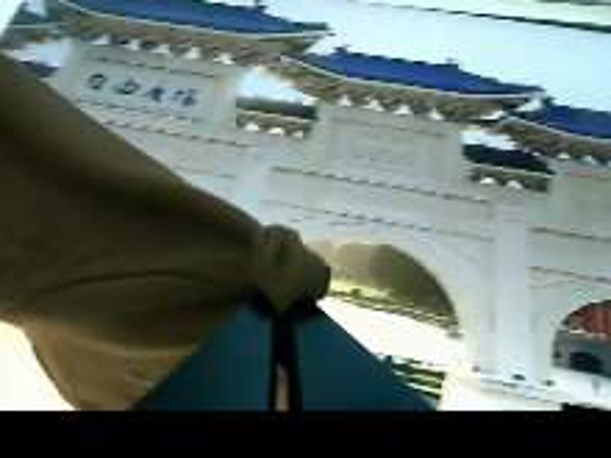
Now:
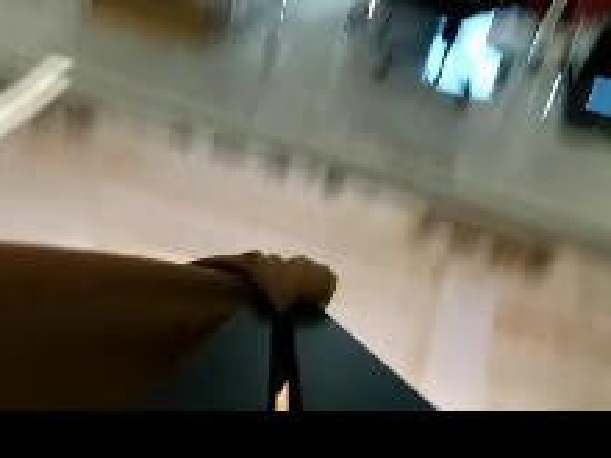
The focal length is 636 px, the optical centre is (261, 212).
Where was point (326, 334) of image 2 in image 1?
on the gripper
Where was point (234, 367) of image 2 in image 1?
on the gripper
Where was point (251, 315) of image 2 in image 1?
on the gripper
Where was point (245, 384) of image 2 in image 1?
on the gripper
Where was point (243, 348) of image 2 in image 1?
on the gripper
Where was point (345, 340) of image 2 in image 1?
on the gripper
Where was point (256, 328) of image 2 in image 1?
on the gripper
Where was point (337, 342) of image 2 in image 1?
on the gripper
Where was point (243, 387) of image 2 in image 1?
on the gripper
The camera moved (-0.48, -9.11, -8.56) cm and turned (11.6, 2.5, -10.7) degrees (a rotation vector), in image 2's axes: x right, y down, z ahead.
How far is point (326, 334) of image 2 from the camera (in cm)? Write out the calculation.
Same point in image 1: it moves with the camera, so can't triangulate
Depth ≈ 13.3 cm
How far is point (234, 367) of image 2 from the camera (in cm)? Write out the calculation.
Same point in image 1: it moves with the camera, so can't triangulate
Depth ≈ 11.5 cm
